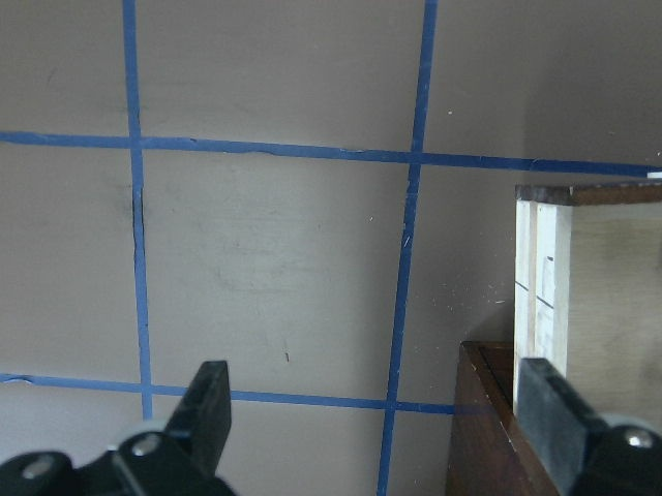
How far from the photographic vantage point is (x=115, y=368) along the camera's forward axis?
1.524 ft

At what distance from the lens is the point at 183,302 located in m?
0.445

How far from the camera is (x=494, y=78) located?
390 millimetres

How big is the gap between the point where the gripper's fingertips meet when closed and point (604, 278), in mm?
215

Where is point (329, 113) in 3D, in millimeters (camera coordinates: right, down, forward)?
(-8, -111, 400)

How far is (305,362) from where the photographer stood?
457 millimetres

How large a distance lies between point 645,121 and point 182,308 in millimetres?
430

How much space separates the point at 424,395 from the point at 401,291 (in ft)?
0.350

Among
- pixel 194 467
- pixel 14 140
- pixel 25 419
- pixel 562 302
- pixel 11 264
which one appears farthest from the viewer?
pixel 25 419

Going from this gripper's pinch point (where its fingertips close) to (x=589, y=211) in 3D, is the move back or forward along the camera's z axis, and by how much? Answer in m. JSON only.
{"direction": "forward", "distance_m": 0.140}

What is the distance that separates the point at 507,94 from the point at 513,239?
0.122 metres

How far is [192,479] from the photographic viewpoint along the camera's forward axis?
0.263ft

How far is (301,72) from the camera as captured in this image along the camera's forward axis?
393 mm

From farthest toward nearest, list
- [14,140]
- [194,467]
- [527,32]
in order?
[14,140] → [527,32] → [194,467]

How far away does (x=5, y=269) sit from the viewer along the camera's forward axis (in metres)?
0.443

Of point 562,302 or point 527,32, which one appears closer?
point 562,302

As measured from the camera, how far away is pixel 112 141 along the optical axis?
16.20 inches

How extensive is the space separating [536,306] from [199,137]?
0.294 m

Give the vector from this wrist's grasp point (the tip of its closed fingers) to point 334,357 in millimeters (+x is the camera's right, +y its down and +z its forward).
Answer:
(-16, 65, 295)

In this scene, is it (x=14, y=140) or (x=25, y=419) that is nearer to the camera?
(x=14, y=140)

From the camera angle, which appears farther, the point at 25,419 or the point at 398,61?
the point at 25,419

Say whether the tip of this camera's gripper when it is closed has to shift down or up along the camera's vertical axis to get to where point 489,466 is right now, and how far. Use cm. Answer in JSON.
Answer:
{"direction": "down", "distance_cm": 12.0}

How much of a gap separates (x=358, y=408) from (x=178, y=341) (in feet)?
0.601

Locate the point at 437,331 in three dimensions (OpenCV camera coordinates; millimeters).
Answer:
(90, 78, 444)

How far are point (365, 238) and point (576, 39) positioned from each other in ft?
0.758

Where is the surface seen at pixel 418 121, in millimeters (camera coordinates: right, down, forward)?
(65, -104, 400)

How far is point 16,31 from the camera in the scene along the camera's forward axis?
39.2 cm
